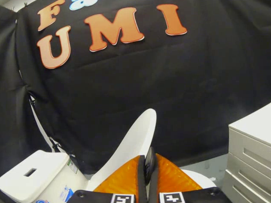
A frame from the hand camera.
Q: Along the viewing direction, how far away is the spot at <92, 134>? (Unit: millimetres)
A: The spot at <92, 134> sits about 1091 mm away.
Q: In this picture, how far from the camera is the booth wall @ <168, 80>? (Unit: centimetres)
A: Depth: 94.3 cm.
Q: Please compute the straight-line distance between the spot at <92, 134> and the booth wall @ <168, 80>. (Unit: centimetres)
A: That's roughly 76.7 cm.
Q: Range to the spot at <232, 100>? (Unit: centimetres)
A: It's about 95.7 cm away.
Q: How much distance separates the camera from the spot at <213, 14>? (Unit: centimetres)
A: 80.2 cm, roughly.
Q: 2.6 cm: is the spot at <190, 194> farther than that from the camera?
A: yes
